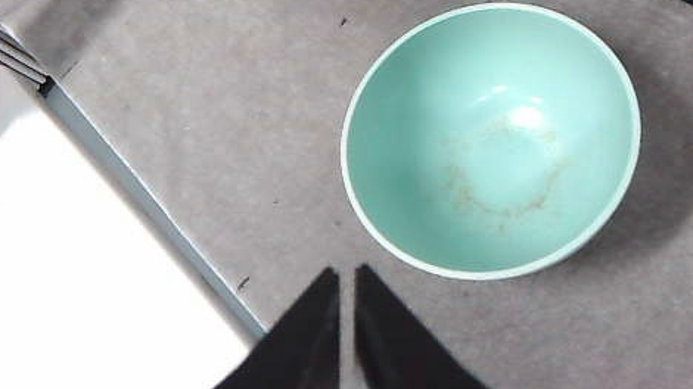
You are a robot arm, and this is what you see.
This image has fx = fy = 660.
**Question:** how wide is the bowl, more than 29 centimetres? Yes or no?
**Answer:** no

